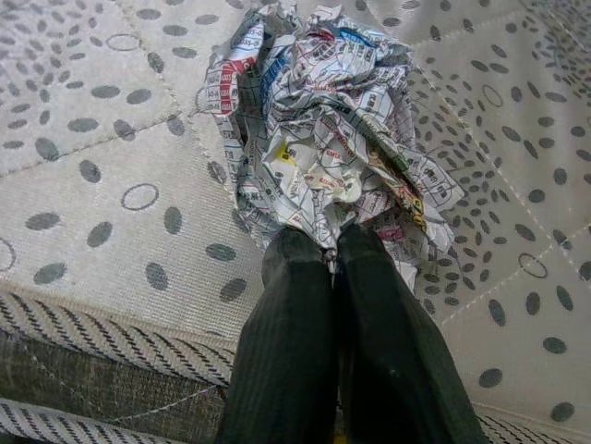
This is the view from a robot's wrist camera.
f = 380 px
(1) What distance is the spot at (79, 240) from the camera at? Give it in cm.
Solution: 10.1 centimetres
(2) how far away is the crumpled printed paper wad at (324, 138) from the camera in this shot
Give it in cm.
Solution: 10.0 centimetres
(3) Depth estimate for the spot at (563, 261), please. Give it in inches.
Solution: 5.1 inches
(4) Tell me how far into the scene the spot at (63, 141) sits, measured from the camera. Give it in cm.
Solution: 11.1 centimetres
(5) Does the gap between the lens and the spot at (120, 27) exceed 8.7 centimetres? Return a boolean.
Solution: true
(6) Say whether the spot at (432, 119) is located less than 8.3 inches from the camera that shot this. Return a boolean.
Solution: true
